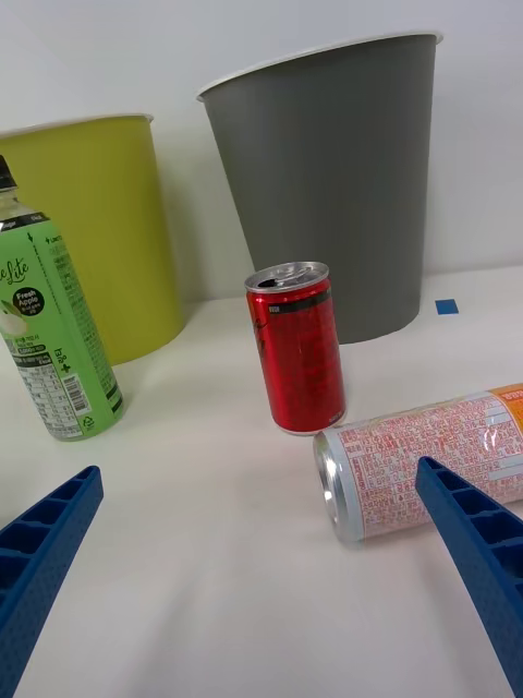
Q: What is the true length of the red can, not its size in pixels?
Options: 11.2 cm | 20.7 cm
A: 11.2 cm
Q: Tell me the distance from the viewpoint to the green bottle.
Options: 44.6 cm | 29.1 cm | 68.6 cm | 18.9 cm
A: 29.1 cm
Q: If I drew a straight line from the light green bin at (104,229) to the red can at (298,348), how long would it be?
Options: 16.0 cm | 36.6 cm | 24.2 cm | 10.6 cm
A: 24.2 cm
Q: Not the pixel distance, the real one: how far is the gray bin at (327,181) from the green bottle at (49,327)?
Options: 23.1 cm | 16.3 cm
A: 23.1 cm
Q: What gripper opening do I need for the red can?
Options: 2.6 cm | 1.3 cm | 5.1 cm | 0.7 cm
A: 5.1 cm
Q: Pick the farther one: the red can or the gray bin at (327,181).
Options: the red can | the gray bin
A: the gray bin
